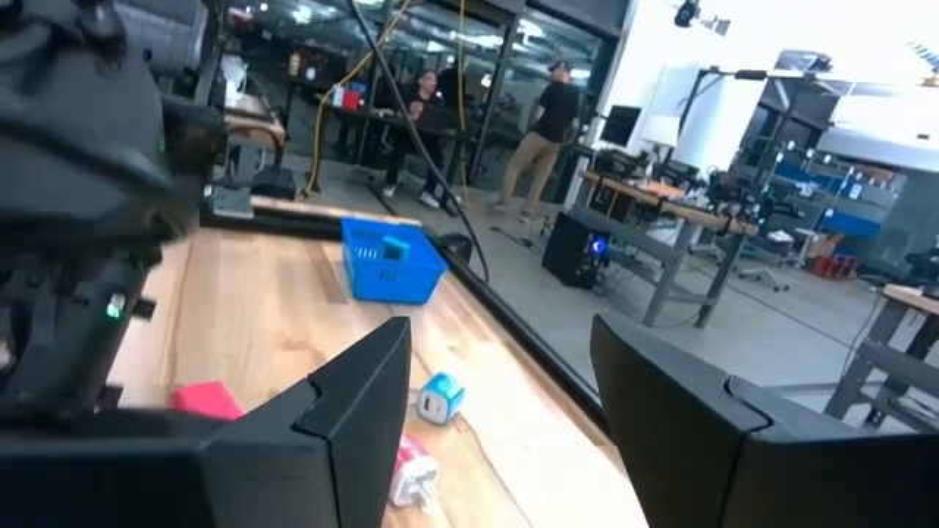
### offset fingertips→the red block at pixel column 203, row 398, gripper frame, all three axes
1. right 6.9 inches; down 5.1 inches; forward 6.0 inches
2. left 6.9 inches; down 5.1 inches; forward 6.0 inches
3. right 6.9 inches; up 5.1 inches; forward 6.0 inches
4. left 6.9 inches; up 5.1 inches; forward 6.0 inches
2

